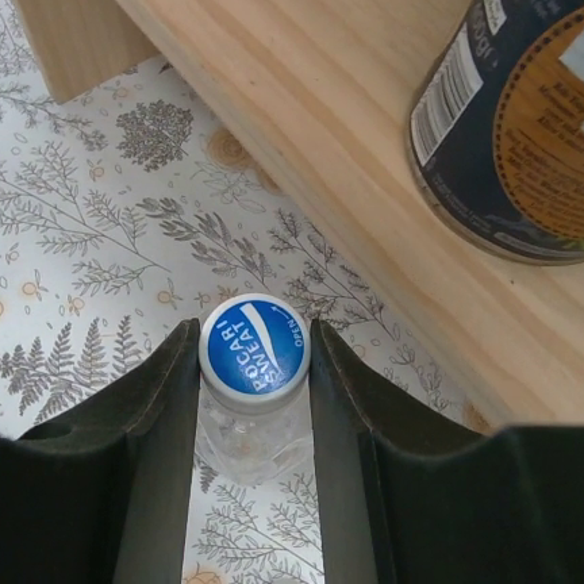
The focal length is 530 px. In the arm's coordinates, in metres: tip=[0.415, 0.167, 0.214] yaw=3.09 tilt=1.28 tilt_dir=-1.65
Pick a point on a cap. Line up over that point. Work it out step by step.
Cap: at (253, 352)
Where the gripper would land: (256, 333)
Gap right in the picture ≈ -0.003 m
Gap up in the picture ≈ -0.009 m
Picture right, in the arm's axes = (cos(yaw), sin(yaw)) = (cos(3.09), sin(3.09)) = (-0.999, 0.052)
Picture up, in the arm's axes = (-sin(yaw), cos(yaw)) = (-0.052, -0.999)
Move = gap right × picture right + gap up × picture up = -0.003 × (-0.999, 0.052) + (-0.009) × (-0.052, -0.999) = (0.003, 0.009) m
Goal = tip + move = (0.415, 0.167) + (0.003, 0.009) = (0.418, 0.176) m
Distance to move = √(0.003² + 0.009²) = 0.009 m
Lined up already (within 0.02 m)? 0.009 < 0.02, so yes
